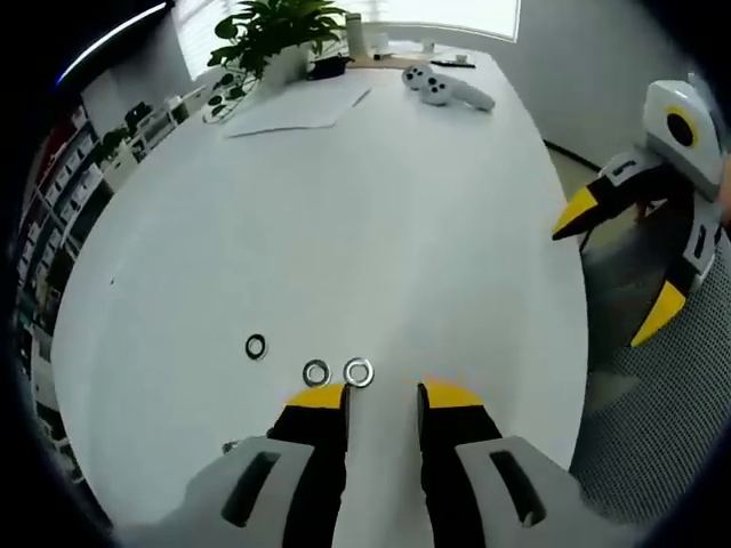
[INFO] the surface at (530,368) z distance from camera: 5.3 inches
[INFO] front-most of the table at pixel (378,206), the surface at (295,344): The surface at (295,344)
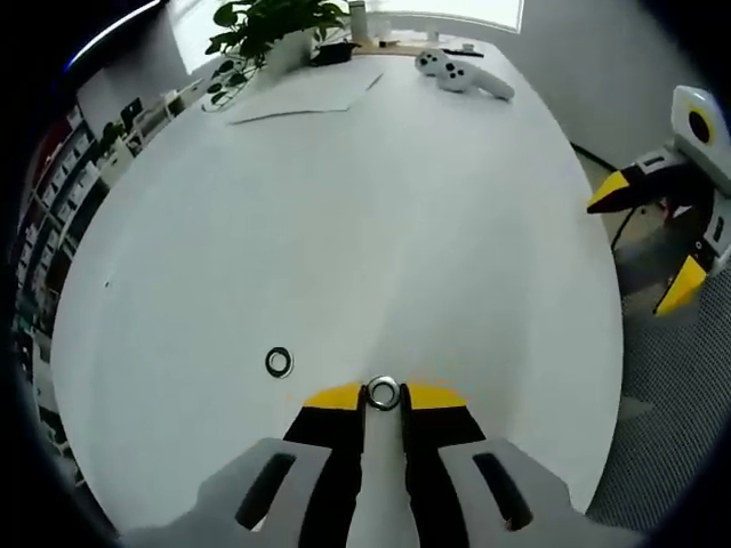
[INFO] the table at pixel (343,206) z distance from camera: 7.2 inches
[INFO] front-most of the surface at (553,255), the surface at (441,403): The surface at (441,403)
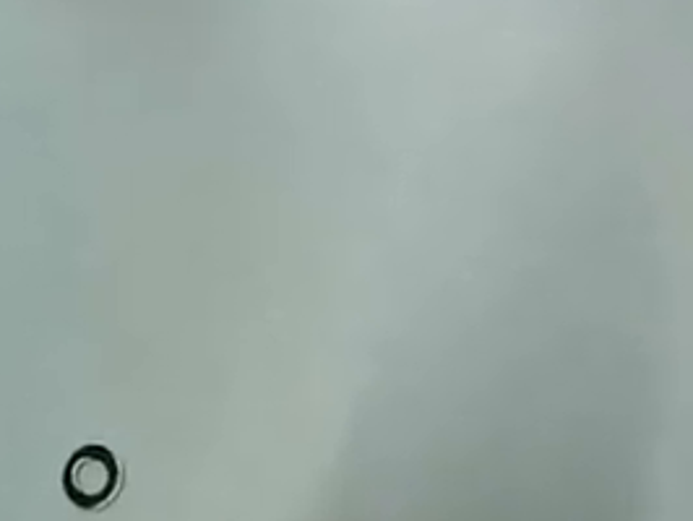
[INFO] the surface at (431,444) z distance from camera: 5.7 inches
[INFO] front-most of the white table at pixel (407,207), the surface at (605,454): The surface at (605,454)
